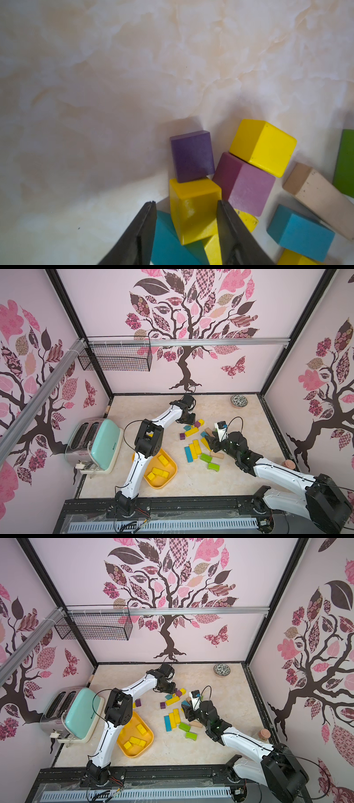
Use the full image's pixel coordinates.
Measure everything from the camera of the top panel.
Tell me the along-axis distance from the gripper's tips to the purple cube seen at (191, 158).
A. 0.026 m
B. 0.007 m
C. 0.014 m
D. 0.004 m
A. 0.026 m
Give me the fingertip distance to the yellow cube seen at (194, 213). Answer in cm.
0.7 cm
